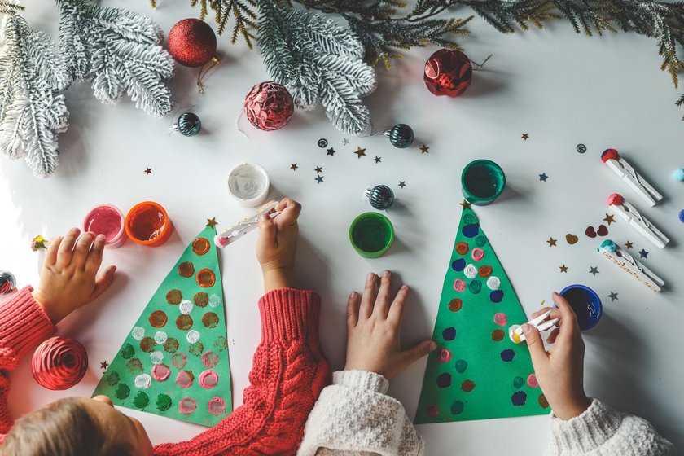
[request] Give me the depth of the orange paint jar at 148,224. In centimetres, please. Format: JSON
[reply] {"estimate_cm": 89.5}
[request] Tell me how far into the scene the red glitter bauble at 59,363 sits, measured from the camera. In centimetres, please. Format: JSON
[reply] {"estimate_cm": 84.2}
[request] Can you estimate how far the open paint container at 482,181 is from the orange paint jar at 148,224? In centimetres, please. Format: JSON
[reply] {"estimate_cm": 35.1}
[request] Measure the green cardstock triangle at 477,340 to the paint jar at 371,234, straight line. In centimetres, please. Format: JSON
[reply] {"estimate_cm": 15.3}
[request] Guess how far the paint jar at 371,234 is from the lens. In centimetres, please. Format: JSON
[reply] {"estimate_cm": 89.4}
[request] depth from camera for the open paint container at 482,181
In centimetres, please. Format: JSON
[reply] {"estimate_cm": 89.0}
